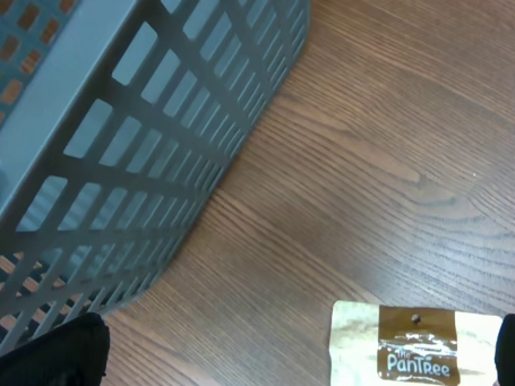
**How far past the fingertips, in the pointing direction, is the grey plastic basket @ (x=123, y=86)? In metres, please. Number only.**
0.090

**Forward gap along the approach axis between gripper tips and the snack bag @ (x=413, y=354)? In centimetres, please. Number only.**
17.0

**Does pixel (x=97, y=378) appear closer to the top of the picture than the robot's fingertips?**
no

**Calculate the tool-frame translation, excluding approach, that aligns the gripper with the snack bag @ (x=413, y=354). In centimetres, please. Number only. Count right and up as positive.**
(+10.6, -19.8)

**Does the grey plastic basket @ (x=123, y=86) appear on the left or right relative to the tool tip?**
left

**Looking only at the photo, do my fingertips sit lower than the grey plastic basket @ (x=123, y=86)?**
yes

